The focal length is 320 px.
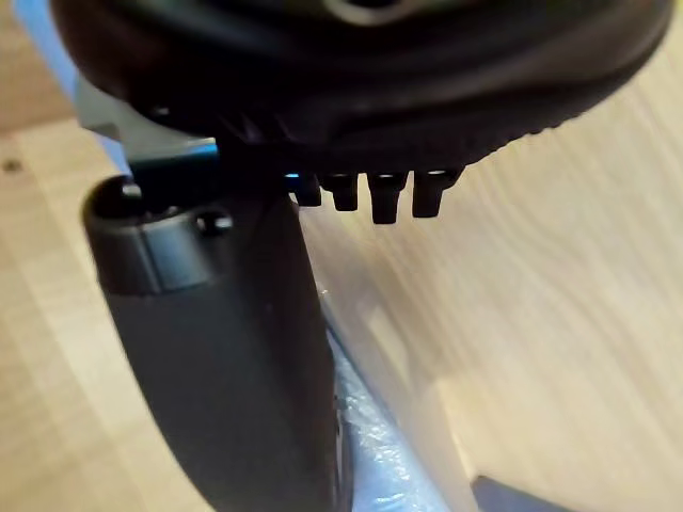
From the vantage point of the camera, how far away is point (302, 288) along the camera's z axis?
0.228 ft

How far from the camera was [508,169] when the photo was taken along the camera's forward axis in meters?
0.191

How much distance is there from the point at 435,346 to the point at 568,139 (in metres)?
0.219

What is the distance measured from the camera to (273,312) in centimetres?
5.9

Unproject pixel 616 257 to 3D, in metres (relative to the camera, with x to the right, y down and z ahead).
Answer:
(0.139, -0.002, 0.167)

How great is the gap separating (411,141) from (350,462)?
152 millimetres

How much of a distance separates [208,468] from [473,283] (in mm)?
230

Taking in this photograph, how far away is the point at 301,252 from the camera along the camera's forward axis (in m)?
0.071

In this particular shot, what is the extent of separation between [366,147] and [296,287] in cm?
3.1

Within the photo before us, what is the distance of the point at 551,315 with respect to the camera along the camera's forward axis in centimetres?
21.3

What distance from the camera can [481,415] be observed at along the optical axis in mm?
318

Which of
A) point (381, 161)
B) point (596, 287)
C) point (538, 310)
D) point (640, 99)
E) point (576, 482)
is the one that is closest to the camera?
point (381, 161)

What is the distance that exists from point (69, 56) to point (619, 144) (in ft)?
0.630

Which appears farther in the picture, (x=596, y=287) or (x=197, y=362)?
(x=596, y=287)

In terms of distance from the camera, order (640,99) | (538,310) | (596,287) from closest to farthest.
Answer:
(640,99) < (596,287) < (538,310)

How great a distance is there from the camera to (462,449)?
346mm

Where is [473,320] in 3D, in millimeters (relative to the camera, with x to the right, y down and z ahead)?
(106, 51, 274)

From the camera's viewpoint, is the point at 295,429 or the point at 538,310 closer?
the point at 295,429

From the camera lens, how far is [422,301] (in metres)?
0.310

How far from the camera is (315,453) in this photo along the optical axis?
0.242ft

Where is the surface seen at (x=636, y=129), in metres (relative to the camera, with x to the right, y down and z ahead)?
(0.124, -0.056, 0.137)

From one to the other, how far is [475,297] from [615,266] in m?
0.102

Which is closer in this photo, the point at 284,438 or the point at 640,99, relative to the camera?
the point at 284,438
